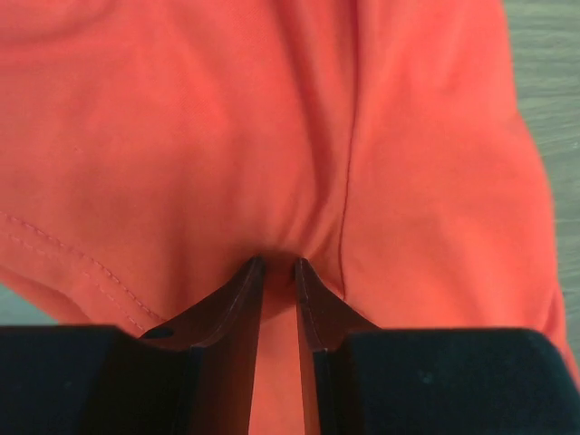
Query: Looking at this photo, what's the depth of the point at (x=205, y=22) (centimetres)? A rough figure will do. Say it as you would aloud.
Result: Twelve centimetres
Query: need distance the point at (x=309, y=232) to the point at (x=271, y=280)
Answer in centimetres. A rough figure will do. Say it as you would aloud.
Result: Three centimetres
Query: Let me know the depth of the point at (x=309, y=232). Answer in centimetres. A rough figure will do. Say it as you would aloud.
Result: Fifteen centimetres
